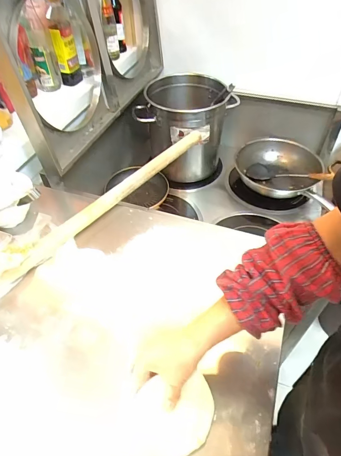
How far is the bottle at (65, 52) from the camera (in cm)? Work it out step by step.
Edges: (59, 27), (75, 85)
Actual size ≈ 18.7 cm
Apparent size = √((75 − 59)² + (85 − 27)²) = 60 px
Focal length ≈ 310 px
Depth = focal length × actual size ÷ apparent size = 310 × 18.7 ÷ 60 = 96.6 cm
